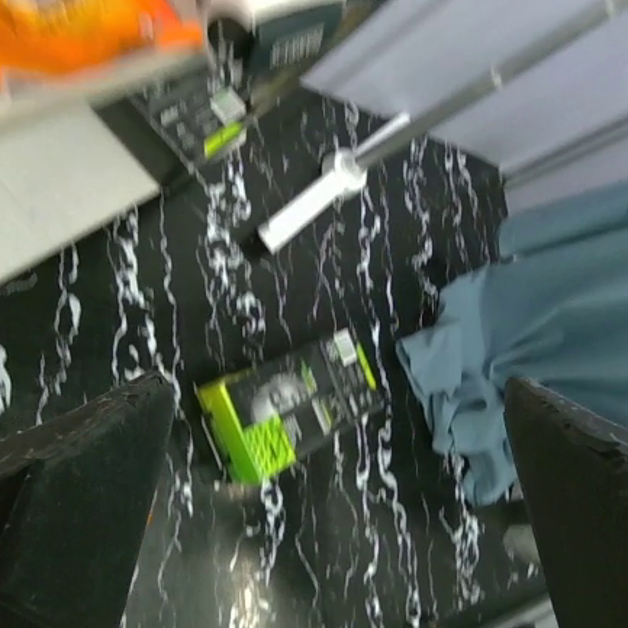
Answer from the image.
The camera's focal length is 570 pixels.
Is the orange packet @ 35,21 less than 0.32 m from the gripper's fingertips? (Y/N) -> Y
